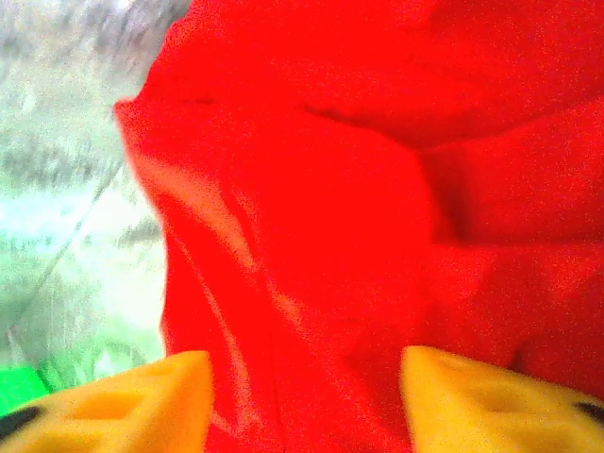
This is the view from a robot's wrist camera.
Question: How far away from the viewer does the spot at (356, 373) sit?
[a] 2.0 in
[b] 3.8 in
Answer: b

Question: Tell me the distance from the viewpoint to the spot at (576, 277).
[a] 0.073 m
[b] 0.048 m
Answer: a

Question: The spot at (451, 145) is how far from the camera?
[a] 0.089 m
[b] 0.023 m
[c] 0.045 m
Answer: a

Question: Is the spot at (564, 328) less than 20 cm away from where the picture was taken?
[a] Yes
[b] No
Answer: a

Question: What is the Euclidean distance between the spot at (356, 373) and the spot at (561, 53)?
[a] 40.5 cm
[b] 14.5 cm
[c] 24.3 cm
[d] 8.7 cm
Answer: d

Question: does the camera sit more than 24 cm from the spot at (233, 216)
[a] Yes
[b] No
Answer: b

